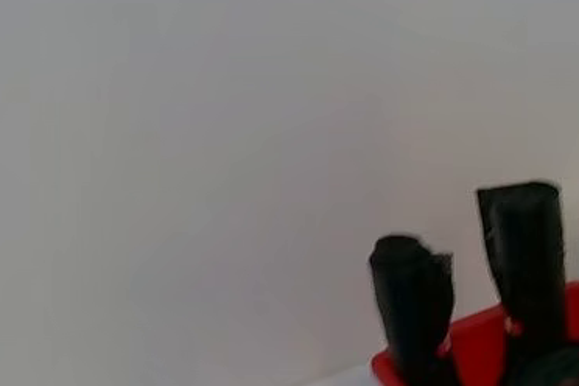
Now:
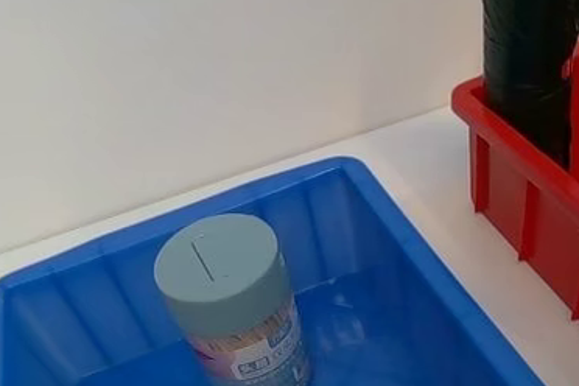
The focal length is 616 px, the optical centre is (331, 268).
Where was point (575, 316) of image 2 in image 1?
out of view
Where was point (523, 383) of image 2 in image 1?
out of view
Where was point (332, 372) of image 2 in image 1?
out of view
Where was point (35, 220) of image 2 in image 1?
out of view
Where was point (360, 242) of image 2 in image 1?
out of view
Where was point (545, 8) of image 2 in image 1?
[416, 314]
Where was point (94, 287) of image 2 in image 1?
out of view
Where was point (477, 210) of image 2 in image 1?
out of view
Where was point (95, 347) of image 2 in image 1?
out of view
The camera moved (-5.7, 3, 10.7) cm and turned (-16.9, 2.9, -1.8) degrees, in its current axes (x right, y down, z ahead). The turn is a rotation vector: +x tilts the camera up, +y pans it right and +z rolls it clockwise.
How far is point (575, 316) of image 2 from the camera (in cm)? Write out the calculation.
Same point in image 1: out of view, so can't triangulate
Estimated depth ≈ 29.0 cm
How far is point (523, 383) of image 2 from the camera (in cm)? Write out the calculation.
Same point in image 1: out of view, so can't triangulate
Estimated depth ≈ 18.9 cm
